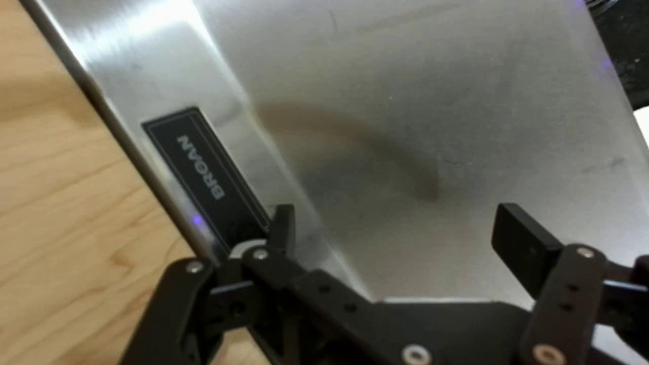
1. What's the straight distance from the black BROAN panel seen at (205,174) over to the surface at (53,266)? No need to be exact.
~6 centimetres
2. What's the straight distance from the surface at (38,292) over to the surface at (302,294)? No need to be exact.
~7 centimetres
3. What's the straight distance from the surface at (622,240) over to the surface at (33,313)? No need to be exact.
~24 centimetres
4. What's the straight distance from the surface at (427,233) over to the surface at (235,279)? No need to be exact.
~11 centimetres
